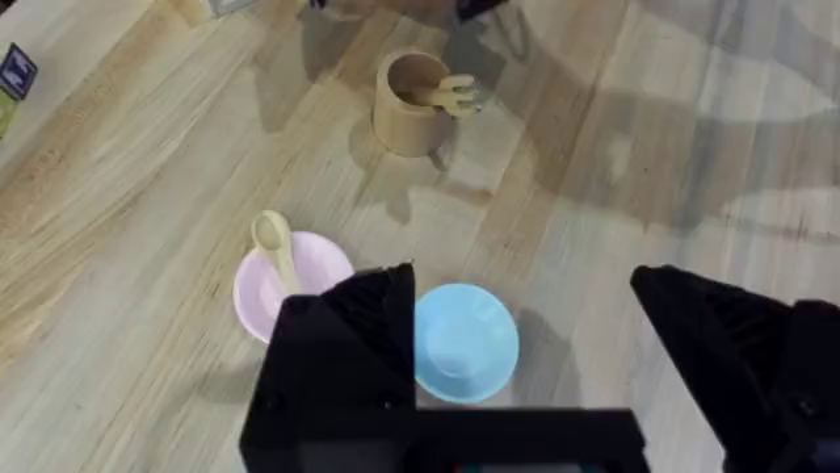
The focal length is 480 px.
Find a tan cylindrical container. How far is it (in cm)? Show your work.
Location: (412, 126)
Endpoints: (412, 51), (412, 155)
Apparent span = 155 - 51 = 104 px
Physical span ≈ 7.4 cm
Depth = focal length * physical span / apparent span = 480 * 7.4 / 104 = 34.2 cm
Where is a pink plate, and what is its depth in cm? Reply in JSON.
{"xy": [322, 263], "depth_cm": 32.9}
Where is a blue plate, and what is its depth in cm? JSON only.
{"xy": [465, 327], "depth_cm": 32.9}
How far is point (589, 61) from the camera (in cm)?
43.2
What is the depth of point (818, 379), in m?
0.107
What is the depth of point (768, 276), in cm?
38.0
